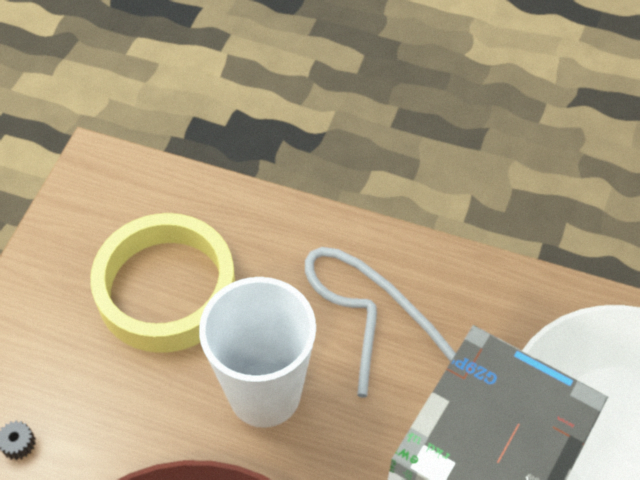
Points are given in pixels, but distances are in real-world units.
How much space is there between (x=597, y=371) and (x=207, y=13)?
143.8 cm

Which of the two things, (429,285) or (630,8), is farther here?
(630,8)

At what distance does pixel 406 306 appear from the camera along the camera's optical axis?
2.248ft

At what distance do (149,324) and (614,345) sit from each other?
0.988ft

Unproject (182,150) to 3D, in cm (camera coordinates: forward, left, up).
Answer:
(177.4, 23.8, 15.5)

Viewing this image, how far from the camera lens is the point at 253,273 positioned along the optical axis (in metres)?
0.70

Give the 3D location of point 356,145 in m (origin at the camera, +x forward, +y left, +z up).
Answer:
(1.781, -0.063, 0.164)

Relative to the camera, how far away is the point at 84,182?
746 mm

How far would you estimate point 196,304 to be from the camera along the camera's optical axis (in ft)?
2.27

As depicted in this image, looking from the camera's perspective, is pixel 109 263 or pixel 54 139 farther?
pixel 54 139

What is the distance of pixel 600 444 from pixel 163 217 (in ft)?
1.06

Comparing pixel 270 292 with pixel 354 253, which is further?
pixel 354 253

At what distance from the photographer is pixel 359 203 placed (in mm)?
1717

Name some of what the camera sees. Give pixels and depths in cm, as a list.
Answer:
- cup [259,346]: 65.0 cm

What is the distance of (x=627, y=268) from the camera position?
1.65 m

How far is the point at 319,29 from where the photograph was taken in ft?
6.32

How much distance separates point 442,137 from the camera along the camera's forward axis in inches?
70.48

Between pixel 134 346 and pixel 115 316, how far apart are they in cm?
2.6
